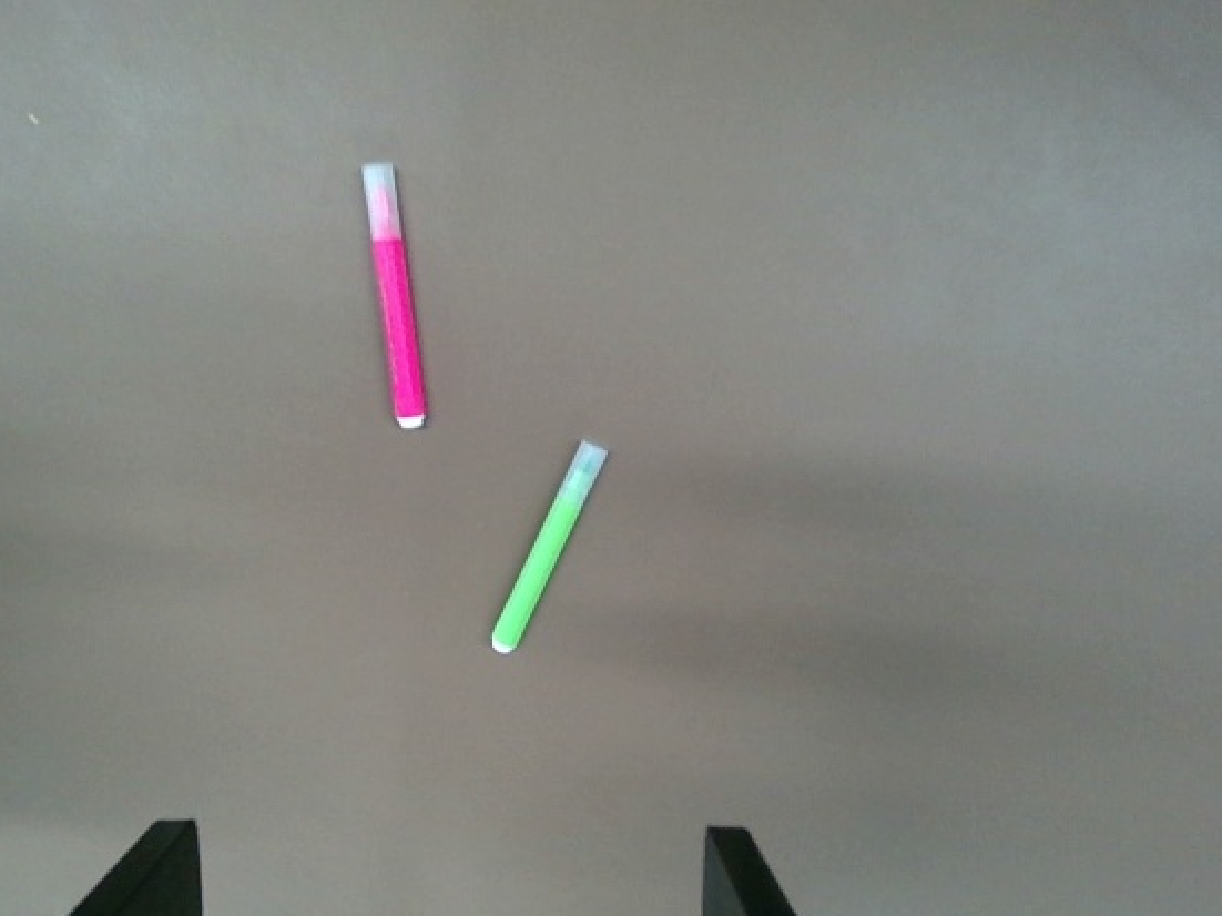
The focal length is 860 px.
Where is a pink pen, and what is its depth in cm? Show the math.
Pixel: (382, 198)
Edges: (378, 166), (412, 427)
Size in the image = sqrt((412 - 378)**2 + (427 - 166)**2) = 263 px
Physical size ~ 13.1 cm
Distance = focal length * physical size / size in the image = 860 * 13.1 / 263 = 42.8 cm
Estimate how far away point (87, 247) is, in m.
0.44
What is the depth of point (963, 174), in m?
0.43
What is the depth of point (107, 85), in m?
0.42
